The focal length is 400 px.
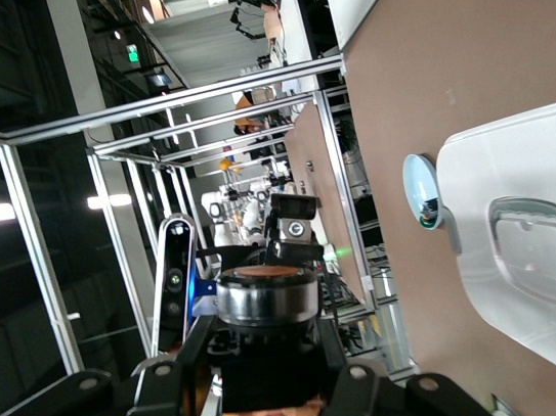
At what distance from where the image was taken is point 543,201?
1.038 feet

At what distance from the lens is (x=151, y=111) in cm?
141.7

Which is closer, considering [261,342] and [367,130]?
[261,342]

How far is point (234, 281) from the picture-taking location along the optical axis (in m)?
0.140

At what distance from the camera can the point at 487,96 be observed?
60.8 cm

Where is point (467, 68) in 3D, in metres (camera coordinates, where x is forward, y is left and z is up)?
(0.643, -0.319, 0.235)

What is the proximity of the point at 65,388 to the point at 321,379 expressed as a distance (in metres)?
0.076

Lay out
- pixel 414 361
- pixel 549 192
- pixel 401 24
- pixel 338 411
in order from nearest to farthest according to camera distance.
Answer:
pixel 338 411, pixel 549 192, pixel 401 24, pixel 414 361

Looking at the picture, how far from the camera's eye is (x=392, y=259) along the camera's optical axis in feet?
4.603

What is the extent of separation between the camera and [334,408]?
3.76 inches

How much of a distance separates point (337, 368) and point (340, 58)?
1.385 metres

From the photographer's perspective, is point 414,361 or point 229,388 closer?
point 229,388

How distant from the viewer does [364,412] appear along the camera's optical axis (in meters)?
0.095

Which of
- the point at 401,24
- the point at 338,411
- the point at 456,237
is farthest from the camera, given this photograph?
the point at 401,24

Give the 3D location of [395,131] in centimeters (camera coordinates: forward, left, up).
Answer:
(104.8, -31.8, 20.7)

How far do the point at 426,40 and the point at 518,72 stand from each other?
0.276m

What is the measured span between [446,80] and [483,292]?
435 mm

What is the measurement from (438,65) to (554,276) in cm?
52.7

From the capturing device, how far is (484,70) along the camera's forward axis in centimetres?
59.7

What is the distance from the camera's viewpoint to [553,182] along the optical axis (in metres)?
0.300

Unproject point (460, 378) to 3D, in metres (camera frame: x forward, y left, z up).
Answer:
(1.044, -0.487, -0.457)

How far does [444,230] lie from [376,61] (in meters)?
0.491

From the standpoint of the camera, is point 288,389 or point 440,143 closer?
point 288,389
